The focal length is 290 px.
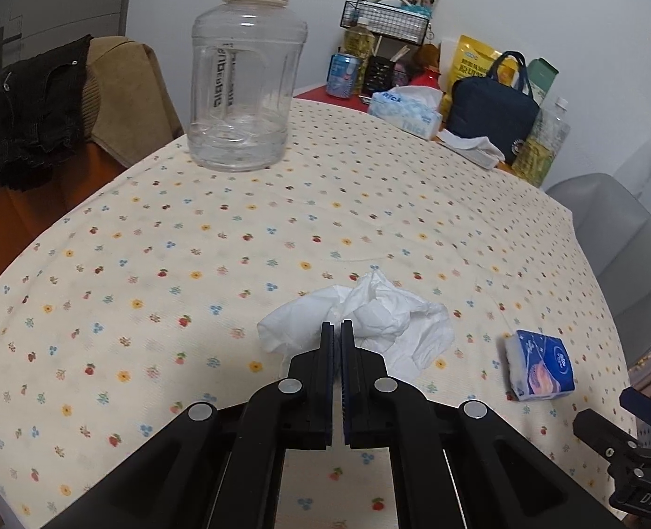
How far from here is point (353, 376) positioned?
84mm

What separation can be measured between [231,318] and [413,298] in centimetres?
10.8

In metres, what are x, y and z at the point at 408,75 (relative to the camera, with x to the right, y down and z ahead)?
(0.247, -0.571, 0.710)

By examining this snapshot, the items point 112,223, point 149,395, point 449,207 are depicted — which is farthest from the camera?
point 449,207

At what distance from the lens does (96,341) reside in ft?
0.43

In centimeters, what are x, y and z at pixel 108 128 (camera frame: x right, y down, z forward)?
(-35.4, -21.7, 33.0)

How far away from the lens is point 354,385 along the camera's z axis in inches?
3.13

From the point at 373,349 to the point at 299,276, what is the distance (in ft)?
0.30

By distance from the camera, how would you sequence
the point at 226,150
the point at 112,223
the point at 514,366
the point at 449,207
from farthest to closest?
the point at 449,207 > the point at 226,150 > the point at 112,223 > the point at 514,366

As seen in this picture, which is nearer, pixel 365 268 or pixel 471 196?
pixel 365 268

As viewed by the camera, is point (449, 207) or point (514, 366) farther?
point (449, 207)

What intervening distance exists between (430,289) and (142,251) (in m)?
0.23

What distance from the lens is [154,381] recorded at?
0.13 meters

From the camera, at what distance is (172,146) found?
29.8 centimetres

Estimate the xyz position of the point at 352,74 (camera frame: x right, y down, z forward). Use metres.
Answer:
(0.061, -0.441, 0.564)

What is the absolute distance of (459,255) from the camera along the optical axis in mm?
261

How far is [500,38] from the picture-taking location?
1.918ft

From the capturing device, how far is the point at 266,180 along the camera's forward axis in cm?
28.4

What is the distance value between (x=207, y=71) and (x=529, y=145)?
642mm

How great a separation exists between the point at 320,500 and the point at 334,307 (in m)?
0.10

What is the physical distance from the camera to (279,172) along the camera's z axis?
300 millimetres

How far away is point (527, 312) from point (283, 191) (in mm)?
268

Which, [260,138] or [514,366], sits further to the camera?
[260,138]
